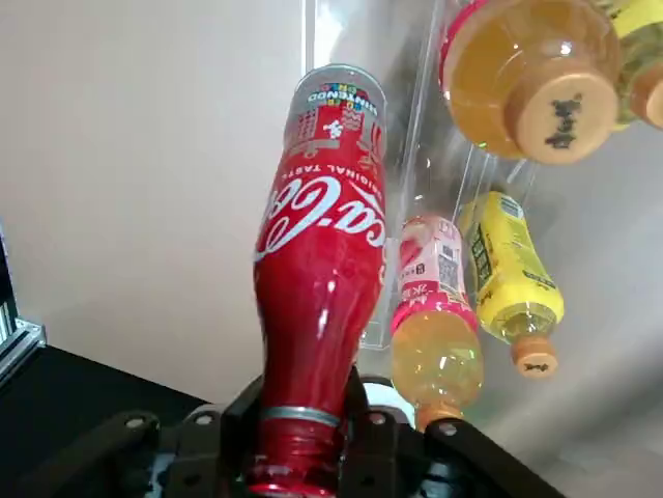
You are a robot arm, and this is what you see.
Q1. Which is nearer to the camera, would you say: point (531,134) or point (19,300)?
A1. point (531,134)

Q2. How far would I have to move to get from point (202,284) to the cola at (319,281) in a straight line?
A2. 20.7 inches

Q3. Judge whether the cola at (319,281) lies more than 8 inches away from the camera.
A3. no

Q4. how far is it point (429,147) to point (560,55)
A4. 12.2 inches

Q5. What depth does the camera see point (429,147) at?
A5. 17.2 inches

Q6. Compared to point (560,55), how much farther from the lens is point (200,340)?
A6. 22.4 inches

